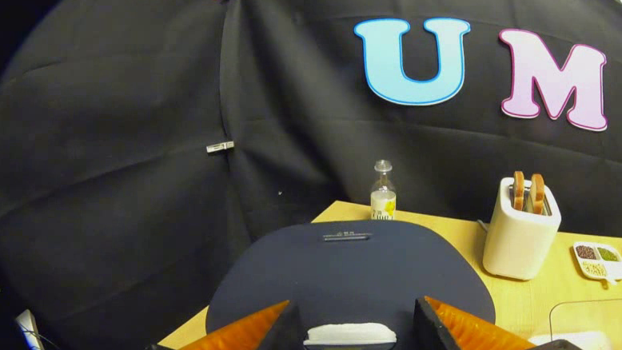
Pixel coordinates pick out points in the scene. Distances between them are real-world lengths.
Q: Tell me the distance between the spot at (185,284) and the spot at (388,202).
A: 0.767 metres
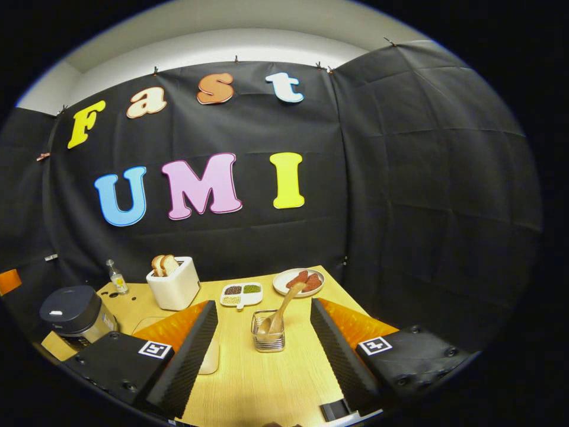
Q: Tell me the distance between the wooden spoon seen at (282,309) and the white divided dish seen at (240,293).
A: 0.303 metres
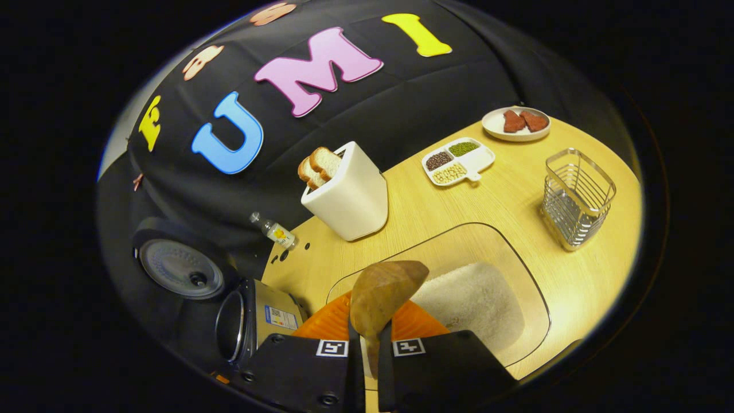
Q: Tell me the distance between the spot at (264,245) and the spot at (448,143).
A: 0.933 metres
